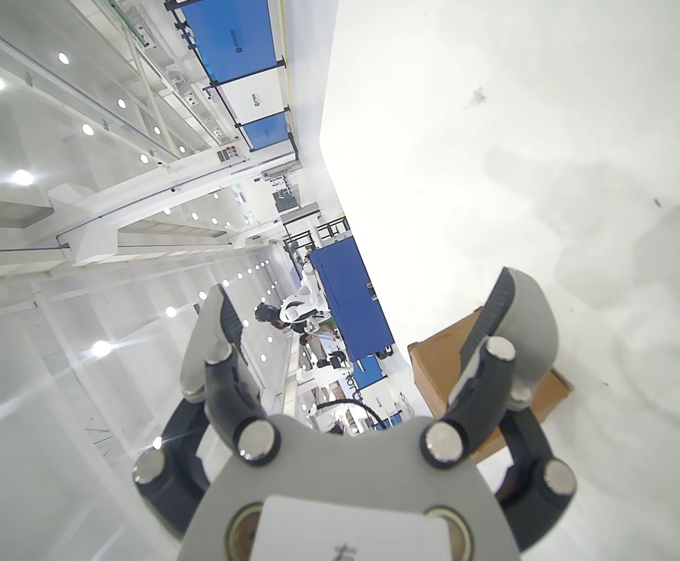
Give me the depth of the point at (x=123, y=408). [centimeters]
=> About 331.2 cm.
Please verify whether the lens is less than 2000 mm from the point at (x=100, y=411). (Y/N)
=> N.
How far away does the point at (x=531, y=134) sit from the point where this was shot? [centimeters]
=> About 13.3 cm.
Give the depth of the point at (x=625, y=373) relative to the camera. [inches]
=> About 5.1 in.
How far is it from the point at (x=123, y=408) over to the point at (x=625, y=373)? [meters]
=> About 4.986 m.
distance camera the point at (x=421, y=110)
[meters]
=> About 0.212 m.
